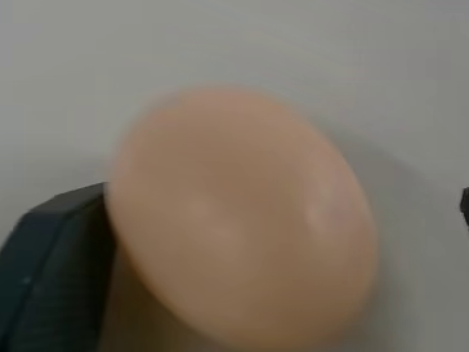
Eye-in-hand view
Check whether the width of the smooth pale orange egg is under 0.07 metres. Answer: Yep.
